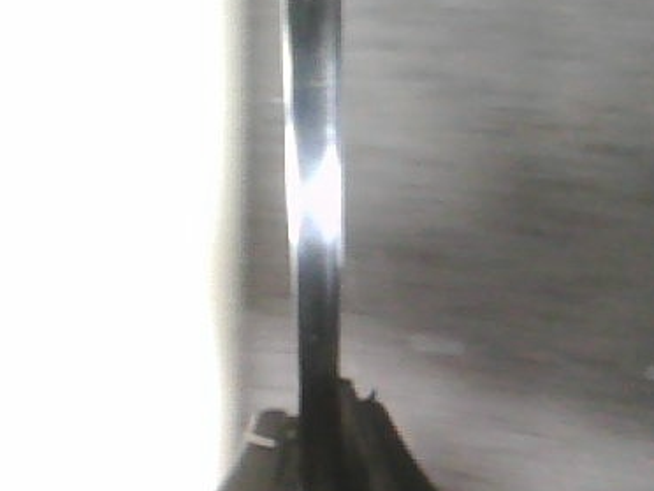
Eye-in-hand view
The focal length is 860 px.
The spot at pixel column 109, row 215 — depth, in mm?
172 mm.
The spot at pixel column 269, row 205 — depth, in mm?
172 mm.
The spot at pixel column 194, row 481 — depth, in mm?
183 mm.
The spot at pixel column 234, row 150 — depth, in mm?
168 mm.
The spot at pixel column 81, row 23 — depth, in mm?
165 mm.
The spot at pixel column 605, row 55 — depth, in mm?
164 mm.
